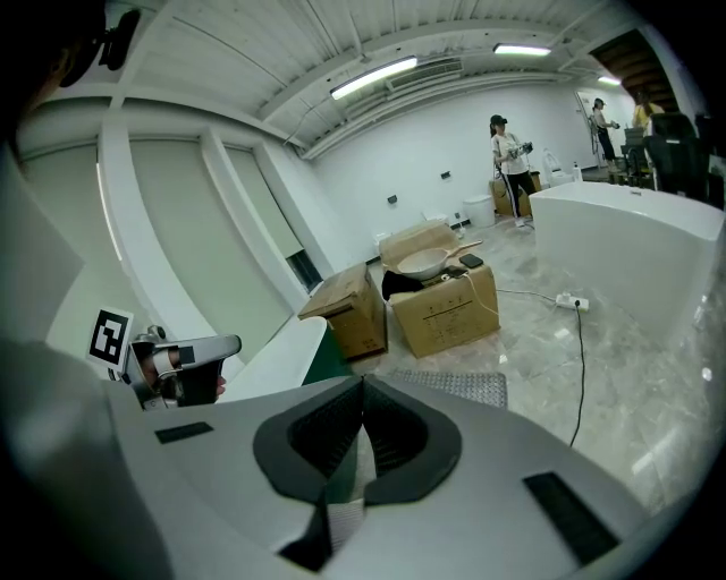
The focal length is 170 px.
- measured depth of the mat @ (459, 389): 2.4 feet.
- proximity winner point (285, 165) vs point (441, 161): Point (285, 165).
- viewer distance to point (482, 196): 7.7 feet.
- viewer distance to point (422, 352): 3.3 feet.
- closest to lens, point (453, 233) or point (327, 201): Point (453, 233).
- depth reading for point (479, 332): 3.0 feet.
